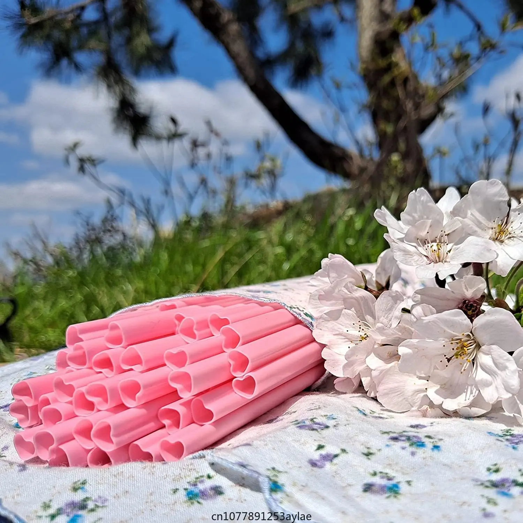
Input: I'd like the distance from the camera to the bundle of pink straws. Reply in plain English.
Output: 29.9 centimeters or so.
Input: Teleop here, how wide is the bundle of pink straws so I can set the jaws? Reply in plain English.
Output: 5.5 centimeters or so.
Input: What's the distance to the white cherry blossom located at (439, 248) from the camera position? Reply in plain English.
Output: The depth is 28.5 centimeters.
